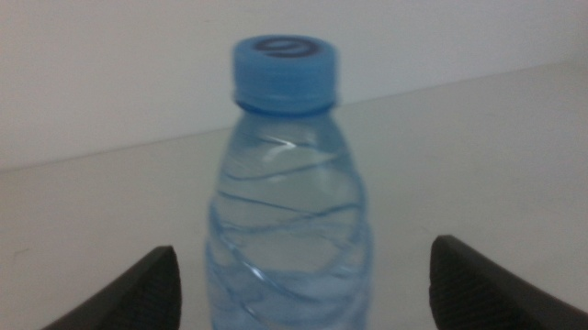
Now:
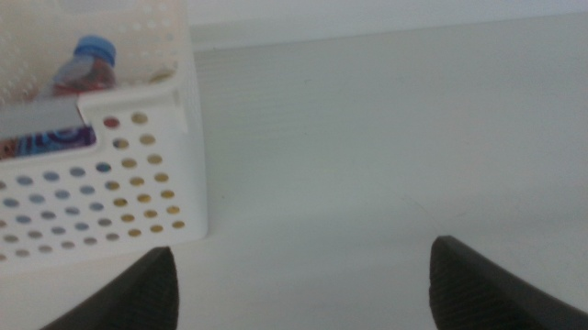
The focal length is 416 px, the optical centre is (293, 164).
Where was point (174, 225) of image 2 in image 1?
out of view
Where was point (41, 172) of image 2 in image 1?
out of view
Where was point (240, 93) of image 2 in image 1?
out of view
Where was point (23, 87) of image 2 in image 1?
out of view
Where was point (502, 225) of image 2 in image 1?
out of view
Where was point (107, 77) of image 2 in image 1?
out of view
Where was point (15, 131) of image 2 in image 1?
out of view
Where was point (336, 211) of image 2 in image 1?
out of view
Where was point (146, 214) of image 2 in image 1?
out of view
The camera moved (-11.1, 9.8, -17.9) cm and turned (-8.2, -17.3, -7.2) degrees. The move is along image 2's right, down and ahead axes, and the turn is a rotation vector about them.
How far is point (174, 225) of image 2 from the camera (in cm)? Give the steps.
In image 1: out of view, so can't triangulate
Depth by eye ≈ 30.2 cm
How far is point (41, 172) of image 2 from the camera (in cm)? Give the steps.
In image 1: out of view, so can't triangulate
Depth by eye ≈ 25.0 cm
